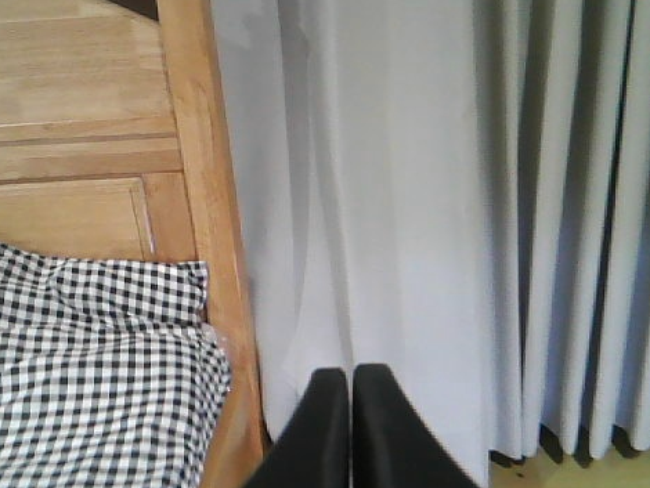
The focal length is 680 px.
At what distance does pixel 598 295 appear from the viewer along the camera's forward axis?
126.4cm

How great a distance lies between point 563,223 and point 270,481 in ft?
4.077

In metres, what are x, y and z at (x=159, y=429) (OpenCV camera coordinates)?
(-0.187, 0.211, 0.791)

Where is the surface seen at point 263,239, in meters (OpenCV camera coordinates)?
(-0.101, -0.007, 1.138)

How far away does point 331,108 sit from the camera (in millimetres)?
1015

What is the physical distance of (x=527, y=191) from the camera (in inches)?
46.98

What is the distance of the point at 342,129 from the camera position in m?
1.032

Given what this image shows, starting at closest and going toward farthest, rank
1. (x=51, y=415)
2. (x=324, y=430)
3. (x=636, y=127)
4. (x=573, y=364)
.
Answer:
(x=324, y=430) < (x=51, y=415) < (x=636, y=127) < (x=573, y=364)

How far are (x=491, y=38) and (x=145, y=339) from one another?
0.700 meters

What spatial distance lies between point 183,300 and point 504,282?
1.870ft

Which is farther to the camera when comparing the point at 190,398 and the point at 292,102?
the point at 292,102

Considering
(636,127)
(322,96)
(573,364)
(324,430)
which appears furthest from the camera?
(573,364)

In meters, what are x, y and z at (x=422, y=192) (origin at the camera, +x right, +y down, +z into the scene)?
(0.156, -0.082, 1.089)

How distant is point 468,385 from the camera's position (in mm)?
1161

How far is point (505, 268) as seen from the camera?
48.01 inches

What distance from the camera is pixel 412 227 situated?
1.105m

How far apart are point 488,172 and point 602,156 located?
7.38 inches

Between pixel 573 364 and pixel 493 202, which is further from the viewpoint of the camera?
pixel 573 364

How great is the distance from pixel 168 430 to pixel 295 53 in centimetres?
59.2

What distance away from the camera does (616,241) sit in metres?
1.189

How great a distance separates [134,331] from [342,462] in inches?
36.00

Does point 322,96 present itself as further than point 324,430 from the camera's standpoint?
Yes

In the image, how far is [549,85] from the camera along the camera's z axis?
1106 millimetres
